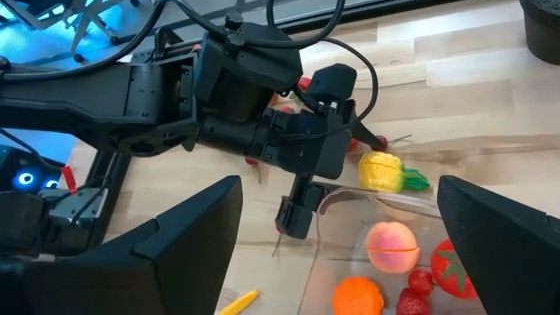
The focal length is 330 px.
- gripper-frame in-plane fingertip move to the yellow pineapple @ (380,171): 59 millimetres to the right and 114 millimetres down
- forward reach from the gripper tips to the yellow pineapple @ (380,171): 236 millimetres
